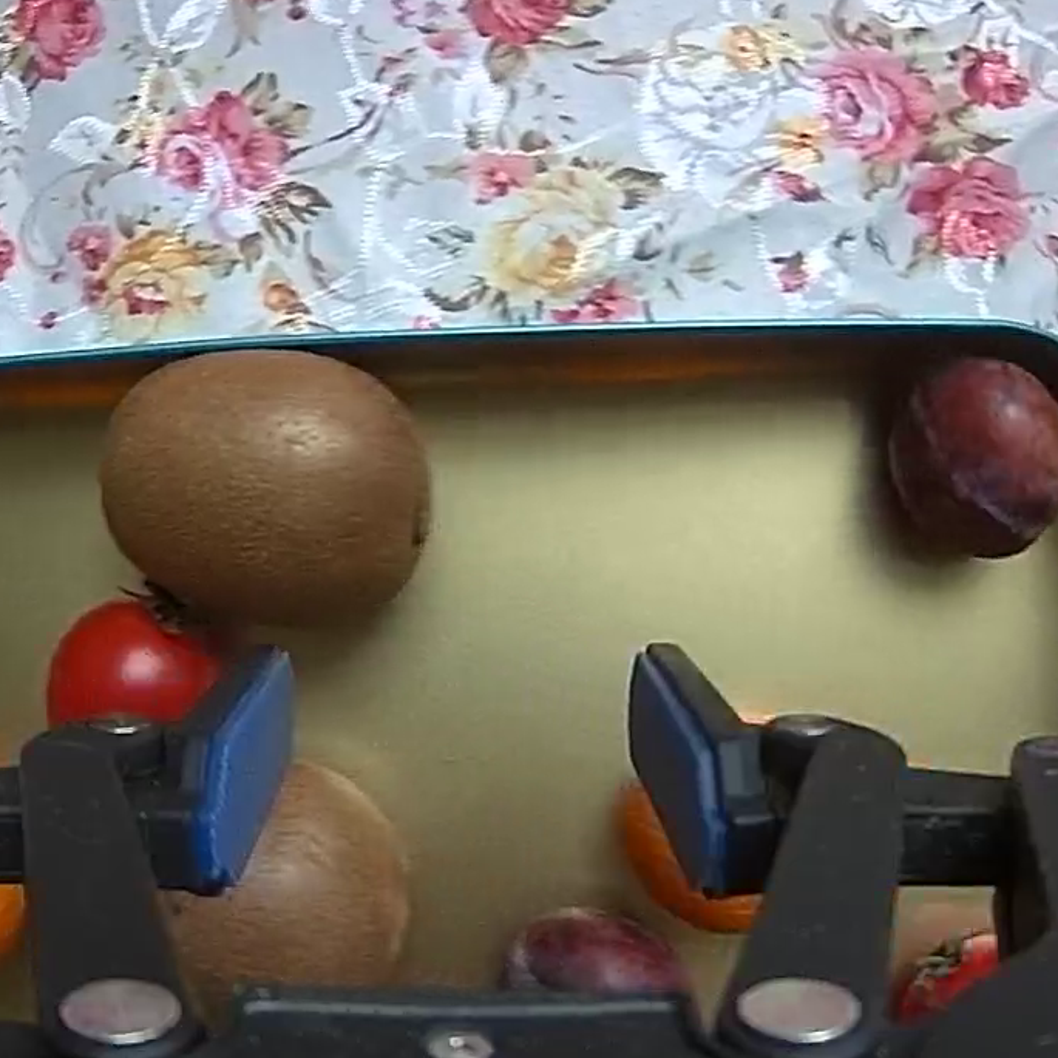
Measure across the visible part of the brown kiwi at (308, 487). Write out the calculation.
Real size ≈ 5.7 cm
Opposite edges: (101, 487), (428, 487)
Size in pixels = 428 - 101 = 327 px
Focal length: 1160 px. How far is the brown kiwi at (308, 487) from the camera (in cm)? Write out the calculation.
Depth = focal length × real size / size in pixels = 1160 × 5.7 / 327 = 20.2 cm
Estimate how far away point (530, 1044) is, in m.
0.058
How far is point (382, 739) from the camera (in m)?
0.222
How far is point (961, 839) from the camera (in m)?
0.092
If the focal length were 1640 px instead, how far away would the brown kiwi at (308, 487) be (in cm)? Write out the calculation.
Depth = focal length × real size / size in pixels = 1640 × 5.7 / 327 = 28.6 cm
